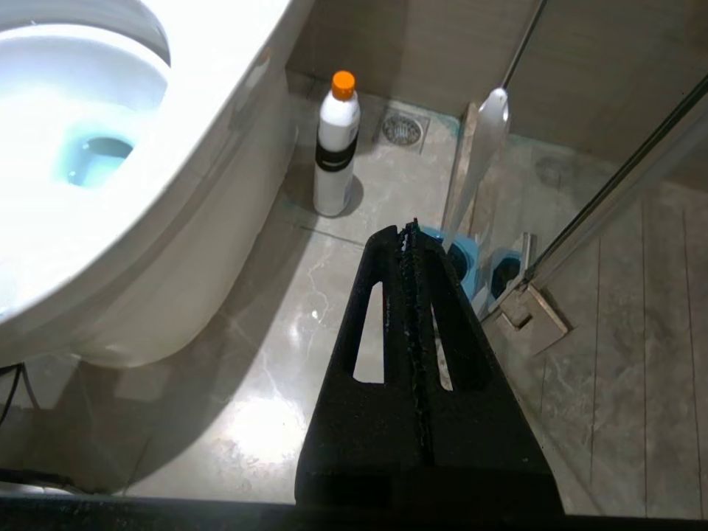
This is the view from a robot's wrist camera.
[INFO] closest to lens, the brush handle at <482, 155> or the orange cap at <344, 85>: The brush handle
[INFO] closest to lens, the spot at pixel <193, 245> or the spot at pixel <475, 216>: The spot at pixel <193, 245>
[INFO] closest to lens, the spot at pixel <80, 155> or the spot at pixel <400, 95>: The spot at pixel <80, 155>
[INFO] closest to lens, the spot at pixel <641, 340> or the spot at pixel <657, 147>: The spot at pixel <657, 147>
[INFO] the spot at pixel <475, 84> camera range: 91cm
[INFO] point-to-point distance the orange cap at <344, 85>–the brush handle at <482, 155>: 27cm
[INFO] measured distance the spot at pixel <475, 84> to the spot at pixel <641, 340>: 54cm
